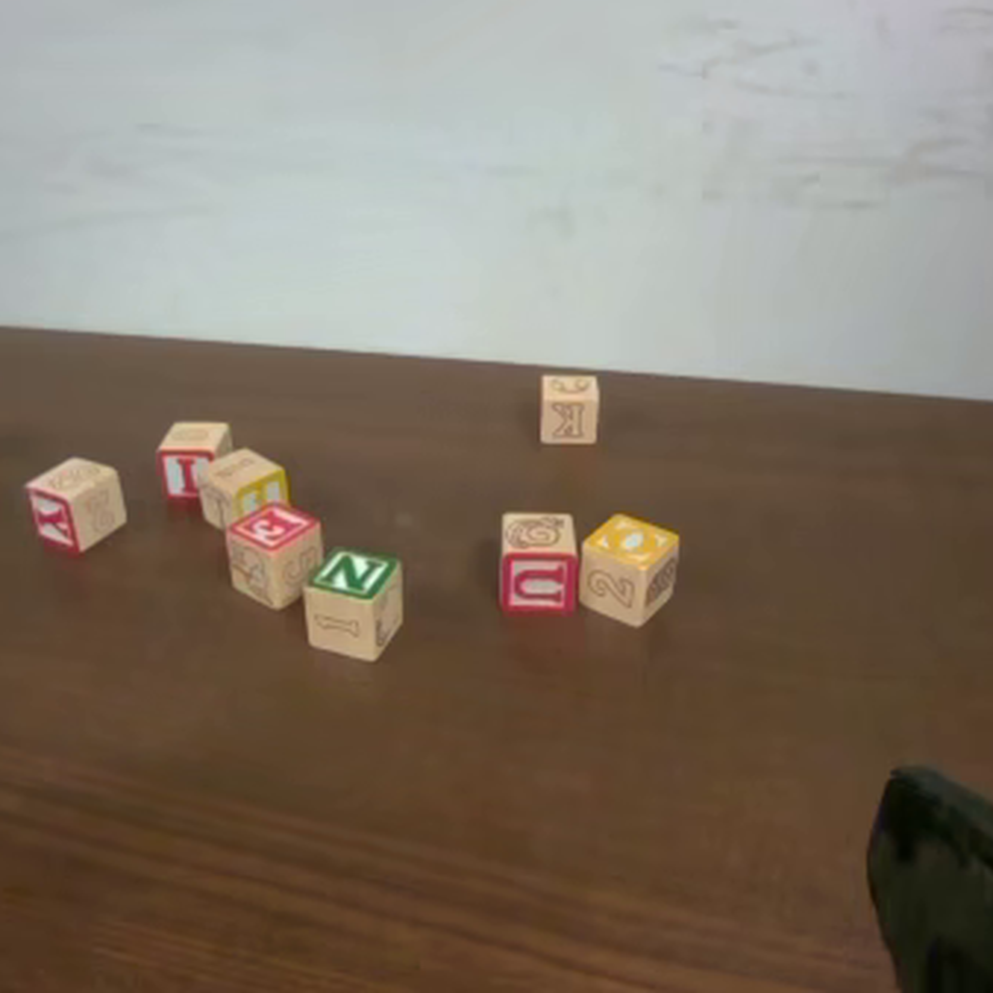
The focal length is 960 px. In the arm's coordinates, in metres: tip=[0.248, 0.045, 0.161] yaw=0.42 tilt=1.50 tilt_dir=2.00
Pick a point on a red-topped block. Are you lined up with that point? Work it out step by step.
Red-topped block: pixel (274, 550)
Where the gripper would land if lowered vertically: below the image
Offset right in the image ≈ -0.064 m
Offset up in the image ≈ 0.264 m
Image right, in the arm's axes = (cos(yaw), sin(yaw)) = (cos(0.42), sin(0.42)) = (0.913, 0.408)
Image up, in the arm's axes = (-sin(yaw), cos(yaw)) = (-0.408, 0.913)
Move = offset right × image right + offset up × image up = -0.064 × (0.913, 0.408) + 0.264 × (-0.408, 0.913) = (-0.166, 0.215) m
New position = tip + move = (0.248, 0.045) + (-0.166, 0.215) = (0.082, 0.260) m
Distance to move = √((-0.166)² + 0.215²) = 0.272 m
Lined up (within 0.02 m)? 0.272 ≥ 0.02, so no
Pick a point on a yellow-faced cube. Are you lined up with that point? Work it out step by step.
Yellow-faced cube: pixel (630, 571)
Where the gripper would land if lowered vertically: below the image
Offset right in the image ≈ 0.081 m
Offset up in the image ≈ 0.251 m
Image right, in the arm's axes = (cos(yaw), sin(yaw)) = (cos(0.42), sin(0.42)) = (0.913, 0.408)
Image up, in the arm's axes = (-sin(yaw), cos(yaw)) = (-0.408, 0.913)
Move = offset right × image right + offset up × image up = 0.081 × (0.913, 0.408) + 0.251 × (-0.408, 0.913) = (-0.028, 0.262) m
New position = tip + move = (0.248, 0.045) + (-0.028, 0.262) = (0.220, 0.307) m
Distance to move = √((-0.028)² + 0.262²) = 0.263 m
Lined up (within 0.02 m)? 0.263 ≥ 0.02, so no
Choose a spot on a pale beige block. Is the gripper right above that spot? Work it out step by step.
Pale beige block: pixel (574, 403)
Where the gripper would land if lowered vertically: below the image
Offset right in the image ≈ 0.081 m
Offset up in the image ≈ 0.409 m
Image right, in the arm's axes = (cos(yaw), sin(yaw)) = (cos(0.42), sin(0.42)) = (0.913, 0.408)
Image up, in the arm's axes = (-sin(yaw), cos(yaw)) = (-0.408, 0.913)
Move = offset right × image right + offset up × image up = 0.081 × (0.913, 0.408) + 0.409 × (-0.408, 0.913) = (-0.093, 0.406) m
New position = tip + move = (0.248, 0.045) + (-0.093, 0.406) = (0.155, 0.451) m
Distance to move = √((-0.093)² + 0.406²) = 0.417 m
Lined up (within 0.02 m)? 0.417 ≥ 0.02, so no
